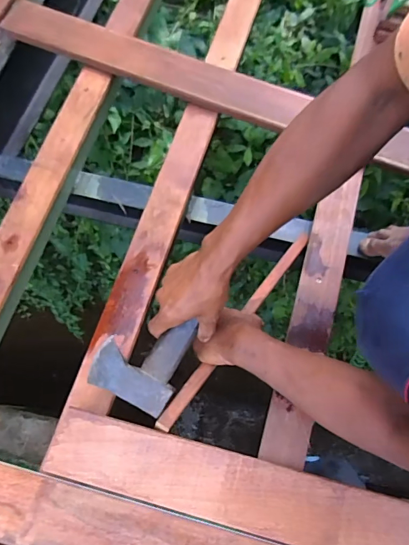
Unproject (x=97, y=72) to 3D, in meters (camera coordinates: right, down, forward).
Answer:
(-0.206, -0.384, 0.890)

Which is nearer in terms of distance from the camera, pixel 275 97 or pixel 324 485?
pixel 324 485

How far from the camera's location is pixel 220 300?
19.79 inches

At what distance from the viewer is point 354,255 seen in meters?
0.76

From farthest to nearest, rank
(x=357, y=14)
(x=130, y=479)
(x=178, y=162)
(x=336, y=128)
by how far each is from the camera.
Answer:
(x=357, y=14) → (x=178, y=162) → (x=130, y=479) → (x=336, y=128)

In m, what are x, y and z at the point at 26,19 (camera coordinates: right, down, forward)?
(-0.353, -0.498, 0.936)

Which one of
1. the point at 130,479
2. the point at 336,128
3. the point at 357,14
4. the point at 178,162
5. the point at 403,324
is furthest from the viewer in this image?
the point at 357,14

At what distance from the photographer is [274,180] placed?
1.413ft

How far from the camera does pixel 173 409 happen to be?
549 millimetres

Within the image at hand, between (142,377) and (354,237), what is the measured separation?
1.518ft

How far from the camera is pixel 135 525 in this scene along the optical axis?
49.2 centimetres

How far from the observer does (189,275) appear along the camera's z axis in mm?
505

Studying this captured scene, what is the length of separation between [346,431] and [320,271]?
12.02 inches

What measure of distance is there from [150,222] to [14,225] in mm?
234

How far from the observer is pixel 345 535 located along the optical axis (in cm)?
46.1

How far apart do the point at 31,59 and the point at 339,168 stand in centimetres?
96.2

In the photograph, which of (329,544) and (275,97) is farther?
(275,97)

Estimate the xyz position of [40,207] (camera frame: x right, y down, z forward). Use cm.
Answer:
(-28.4, -10.7, 76.6)

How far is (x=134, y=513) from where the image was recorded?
1.640 ft

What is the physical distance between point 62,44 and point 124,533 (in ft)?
2.93

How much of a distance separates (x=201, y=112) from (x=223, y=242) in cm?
45.5

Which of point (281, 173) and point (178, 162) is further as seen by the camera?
point (178, 162)

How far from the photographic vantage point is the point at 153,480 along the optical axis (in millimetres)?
511
